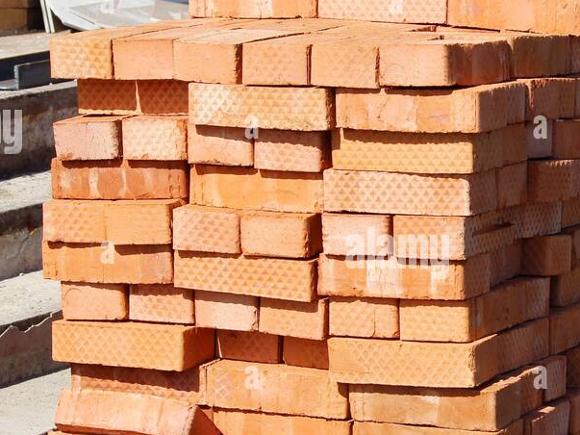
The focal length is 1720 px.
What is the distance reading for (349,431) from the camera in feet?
17.8

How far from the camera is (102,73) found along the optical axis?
5647mm

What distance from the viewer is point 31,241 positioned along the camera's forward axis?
25.4 ft

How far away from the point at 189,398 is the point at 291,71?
1.16 m

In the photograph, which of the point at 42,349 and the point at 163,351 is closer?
the point at 163,351

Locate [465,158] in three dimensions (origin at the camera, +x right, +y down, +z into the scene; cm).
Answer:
(52, -18, 509)

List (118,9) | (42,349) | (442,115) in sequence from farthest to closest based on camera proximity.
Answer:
(118,9), (42,349), (442,115)

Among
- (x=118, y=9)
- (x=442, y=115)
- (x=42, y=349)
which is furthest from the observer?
(x=118, y=9)

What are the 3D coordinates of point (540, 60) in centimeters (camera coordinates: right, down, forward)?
(80, -50, 547)

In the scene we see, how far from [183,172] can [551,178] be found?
118 cm

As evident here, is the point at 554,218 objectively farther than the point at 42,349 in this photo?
No

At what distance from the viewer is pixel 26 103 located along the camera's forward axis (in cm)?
840

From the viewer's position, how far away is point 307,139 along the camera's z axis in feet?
17.4

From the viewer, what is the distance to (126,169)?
5627mm

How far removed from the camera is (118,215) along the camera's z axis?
5.58 metres

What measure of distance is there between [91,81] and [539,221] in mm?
1537

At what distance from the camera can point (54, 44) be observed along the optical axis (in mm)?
5732

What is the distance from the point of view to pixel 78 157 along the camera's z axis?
223 inches

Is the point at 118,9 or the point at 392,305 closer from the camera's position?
the point at 392,305

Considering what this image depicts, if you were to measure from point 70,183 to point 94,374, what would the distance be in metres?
0.64

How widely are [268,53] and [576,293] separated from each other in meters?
1.38

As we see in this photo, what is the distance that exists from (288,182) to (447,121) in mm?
579

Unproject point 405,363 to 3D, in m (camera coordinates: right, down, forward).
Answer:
(0.35, 0.45, 5.26)
